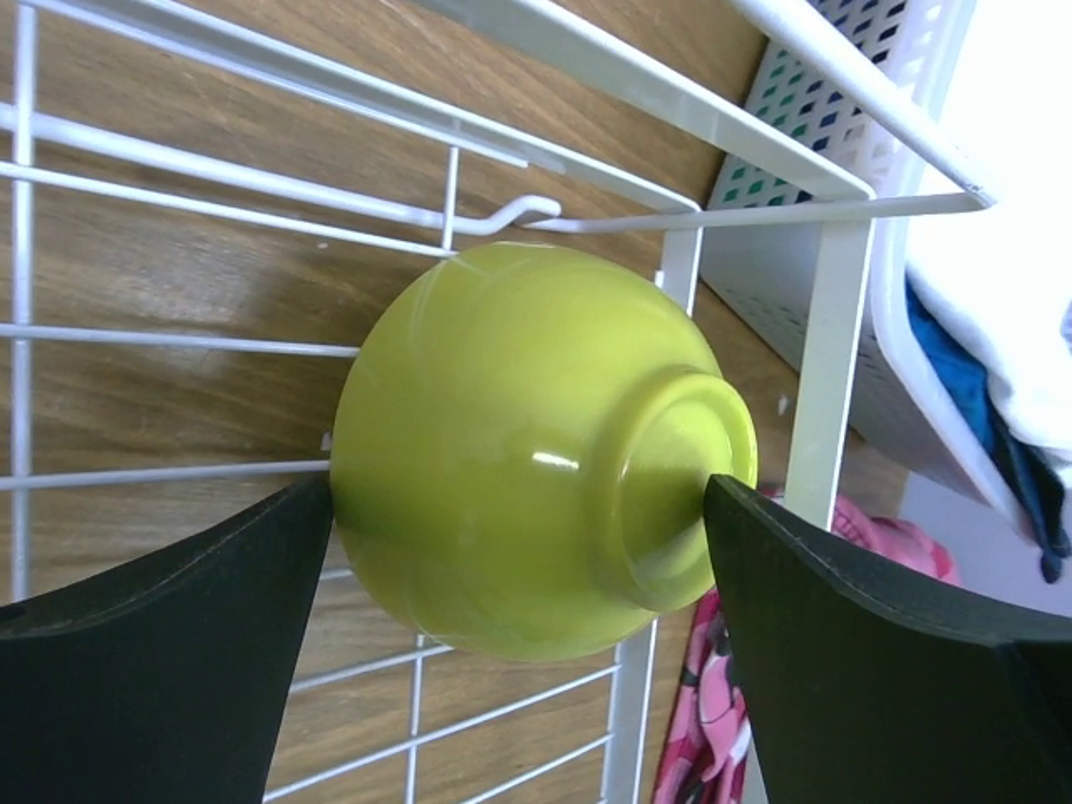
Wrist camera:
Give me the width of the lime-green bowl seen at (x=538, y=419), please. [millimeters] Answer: It measures about 82 mm.
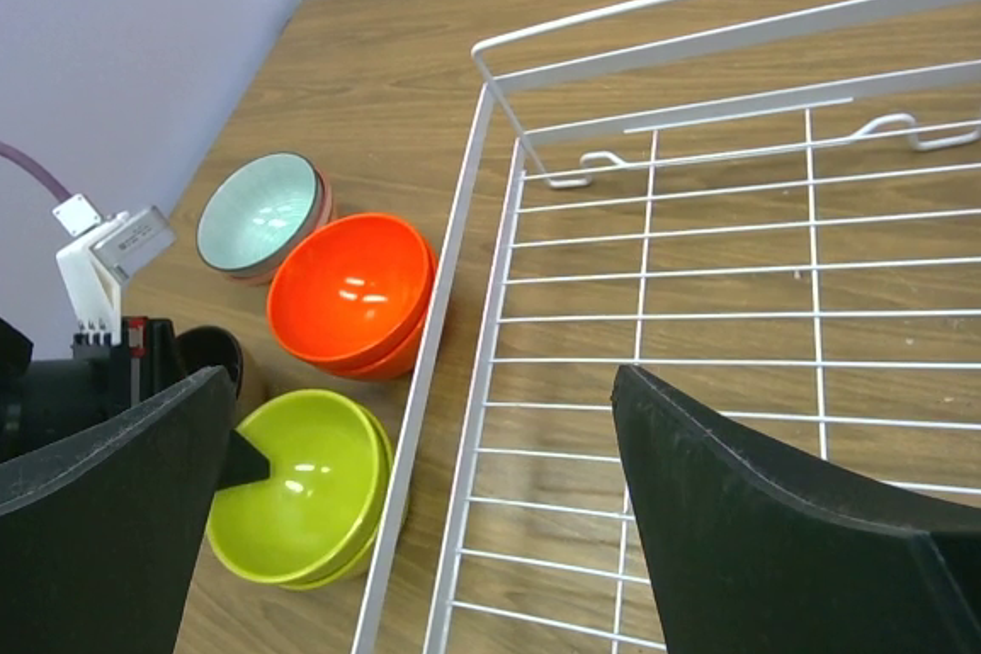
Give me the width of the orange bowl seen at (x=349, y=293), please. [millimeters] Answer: It measures about 111 mm.
